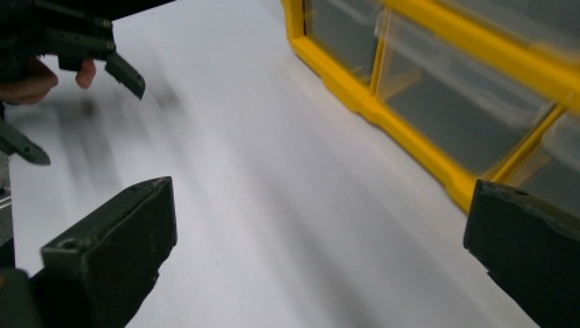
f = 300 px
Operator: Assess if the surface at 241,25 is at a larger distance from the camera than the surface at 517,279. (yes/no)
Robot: Yes.
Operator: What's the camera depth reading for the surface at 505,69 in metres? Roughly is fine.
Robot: In this image, the depth of the surface at 505,69 is roughly 0.15 metres.
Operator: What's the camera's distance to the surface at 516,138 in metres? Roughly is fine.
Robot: The distance from the camera to the surface at 516,138 comes out to 0.17 metres.
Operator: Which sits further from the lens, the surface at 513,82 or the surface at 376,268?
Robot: Between the surface at 376,268 and the surface at 513,82, the greater distance from the camera belongs to the surface at 376,268.
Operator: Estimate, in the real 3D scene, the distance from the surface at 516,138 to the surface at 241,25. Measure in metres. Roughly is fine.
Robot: The actual distance between the surface at 516,138 and the surface at 241,25 is close to 0.35 metres.
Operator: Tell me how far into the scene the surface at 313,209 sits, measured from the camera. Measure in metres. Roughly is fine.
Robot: In camera coordinates, the surface at 313,209 has a depth of 0.24 metres.
